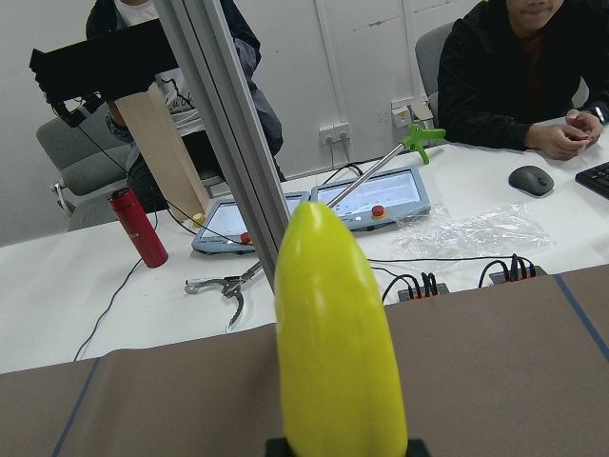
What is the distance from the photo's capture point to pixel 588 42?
1.23 meters

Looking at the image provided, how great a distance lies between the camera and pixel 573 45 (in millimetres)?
1247

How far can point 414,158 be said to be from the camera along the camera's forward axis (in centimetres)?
128.5

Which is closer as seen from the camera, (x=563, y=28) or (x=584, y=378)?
(x=584, y=378)

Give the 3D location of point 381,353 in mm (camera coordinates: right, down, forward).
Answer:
(23, 39, 135)

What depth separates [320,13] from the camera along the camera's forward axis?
222.0cm

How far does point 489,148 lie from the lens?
4.042 feet

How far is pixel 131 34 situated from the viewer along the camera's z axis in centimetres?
105.7

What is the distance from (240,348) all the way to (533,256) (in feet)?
1.92

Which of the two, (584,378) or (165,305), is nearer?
(584,378)

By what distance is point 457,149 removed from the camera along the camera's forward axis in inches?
49.95

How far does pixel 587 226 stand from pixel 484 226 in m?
0.19

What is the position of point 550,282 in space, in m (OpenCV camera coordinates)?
(0.377, 0.085, 0.678)

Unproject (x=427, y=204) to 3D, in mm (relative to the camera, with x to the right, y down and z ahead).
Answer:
(288, -54, 1039)

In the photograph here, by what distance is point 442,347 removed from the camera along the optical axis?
63.6cm

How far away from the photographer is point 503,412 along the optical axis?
538mm

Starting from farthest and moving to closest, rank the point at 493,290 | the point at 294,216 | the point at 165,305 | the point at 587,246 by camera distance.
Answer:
the point at 165,305, the point at 587,246, the point at 493,290, the point at 294,216

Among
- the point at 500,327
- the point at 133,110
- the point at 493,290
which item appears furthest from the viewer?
the point at 133,110

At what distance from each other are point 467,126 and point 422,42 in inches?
30.79

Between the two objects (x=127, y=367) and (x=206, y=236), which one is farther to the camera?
(x=206, y=236)

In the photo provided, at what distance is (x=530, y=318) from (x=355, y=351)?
0.60 m

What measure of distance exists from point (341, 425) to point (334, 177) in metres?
1.20

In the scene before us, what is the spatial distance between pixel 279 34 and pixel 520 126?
4.924 feet
